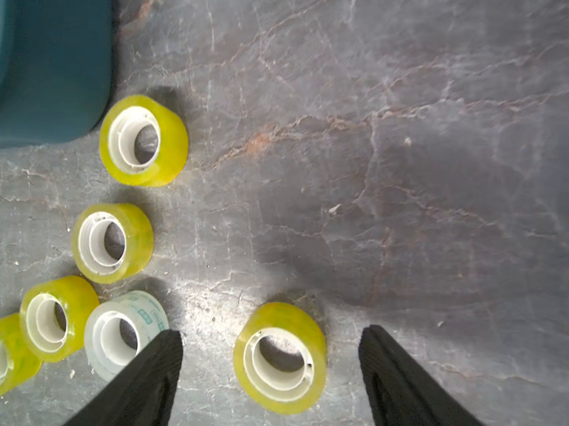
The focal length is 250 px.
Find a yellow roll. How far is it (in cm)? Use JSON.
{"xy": [137, 112], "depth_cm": 14.5}
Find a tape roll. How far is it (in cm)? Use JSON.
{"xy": [287, 393], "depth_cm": 12.6}
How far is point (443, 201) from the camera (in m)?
0.120
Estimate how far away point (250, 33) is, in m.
0.142
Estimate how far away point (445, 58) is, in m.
0.119
